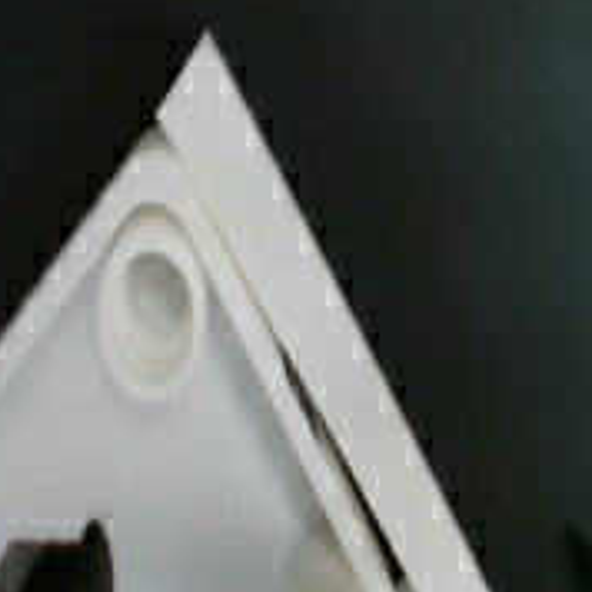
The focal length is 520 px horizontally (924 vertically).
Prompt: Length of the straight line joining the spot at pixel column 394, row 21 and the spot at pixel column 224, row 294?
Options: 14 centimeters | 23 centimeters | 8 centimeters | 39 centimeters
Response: 8 centimeters

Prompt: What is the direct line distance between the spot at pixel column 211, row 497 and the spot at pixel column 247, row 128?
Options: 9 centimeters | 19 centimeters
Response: 9 centimeters

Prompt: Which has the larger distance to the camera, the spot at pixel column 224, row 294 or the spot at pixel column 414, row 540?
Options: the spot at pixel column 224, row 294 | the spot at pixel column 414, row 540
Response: the spot at pixel column 414, row 540

